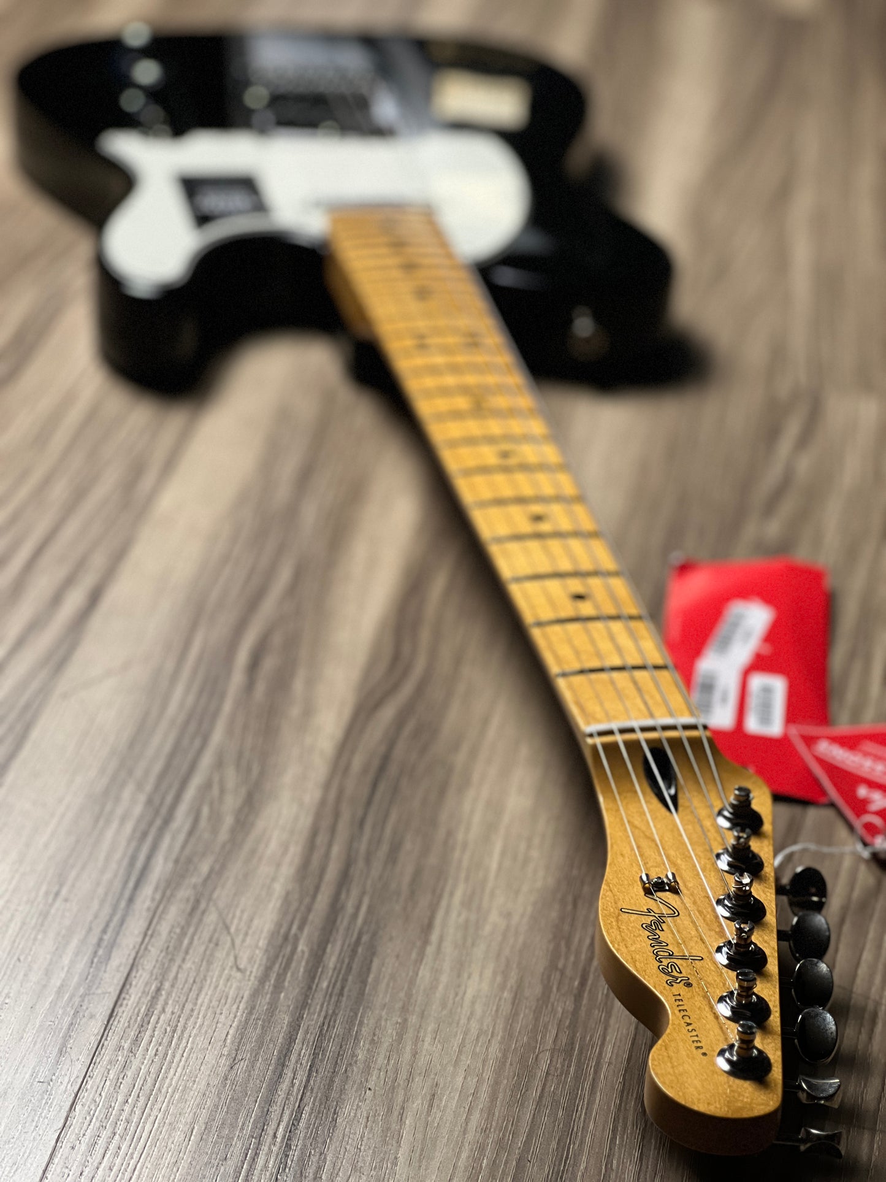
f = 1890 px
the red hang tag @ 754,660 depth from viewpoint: 74.4 cm.
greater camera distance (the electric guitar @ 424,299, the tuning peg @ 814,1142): The electric guitar.
